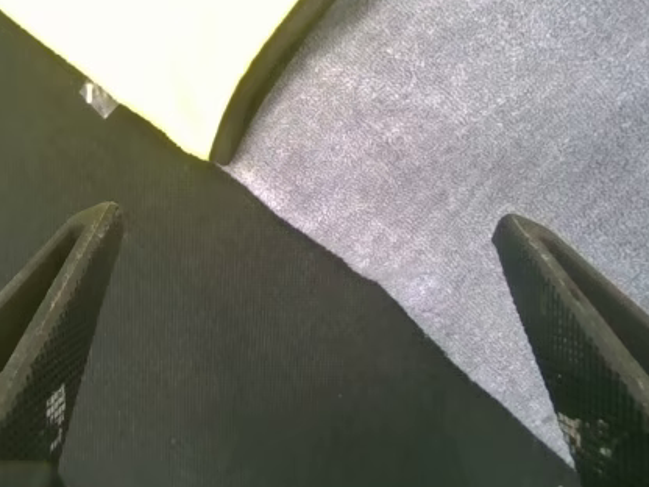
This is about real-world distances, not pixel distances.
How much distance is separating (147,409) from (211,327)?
58mm

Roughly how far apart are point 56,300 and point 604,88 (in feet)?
0.809

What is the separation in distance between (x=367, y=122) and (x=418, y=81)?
2.9 cm

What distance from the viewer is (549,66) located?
23.8 centimetres

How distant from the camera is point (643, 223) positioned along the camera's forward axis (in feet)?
0.841

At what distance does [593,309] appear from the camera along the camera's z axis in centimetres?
9.8

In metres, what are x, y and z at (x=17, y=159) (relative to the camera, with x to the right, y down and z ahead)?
(-0.149, -0.041, 0.230)

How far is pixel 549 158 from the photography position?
0.245 metres

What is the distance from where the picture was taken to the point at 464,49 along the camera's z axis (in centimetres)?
23.3

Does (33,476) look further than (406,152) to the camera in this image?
No

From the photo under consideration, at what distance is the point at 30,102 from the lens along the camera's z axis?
0.226 m

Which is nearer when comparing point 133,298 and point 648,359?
point 648,359

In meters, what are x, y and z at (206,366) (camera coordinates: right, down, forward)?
(-0.061, 0.064, 0.258)

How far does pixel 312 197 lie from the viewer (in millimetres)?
234

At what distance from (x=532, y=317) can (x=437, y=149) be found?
0.455ft

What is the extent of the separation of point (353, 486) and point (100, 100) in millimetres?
239

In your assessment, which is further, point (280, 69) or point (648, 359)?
point (280, 69)

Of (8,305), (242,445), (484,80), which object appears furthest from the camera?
(242,445)

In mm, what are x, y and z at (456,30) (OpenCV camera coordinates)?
(57, -94, 232)

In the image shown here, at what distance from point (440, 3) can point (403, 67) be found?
31 millimetres

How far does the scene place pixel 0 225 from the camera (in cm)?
23.4

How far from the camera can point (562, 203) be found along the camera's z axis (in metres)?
0.249

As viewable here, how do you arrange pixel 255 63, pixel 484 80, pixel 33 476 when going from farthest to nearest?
pixel 484 80 > pixel 255 63 > pixel 33 476
